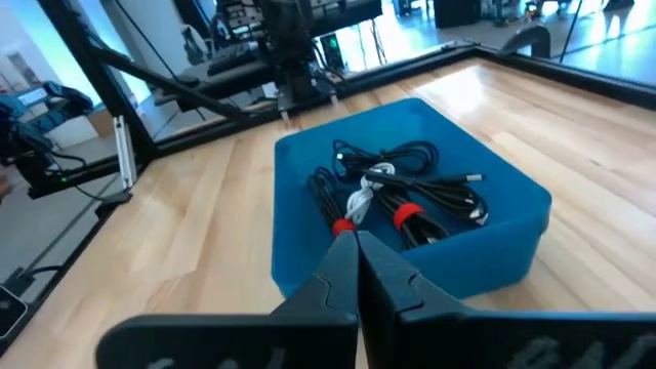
- pixel [37, 52] camera depth: 365 centimetres
- sensor-to-pixel [203, 273] distance: 34 centimetres
- pixel [483, 23] camera distance: 428 centimetres
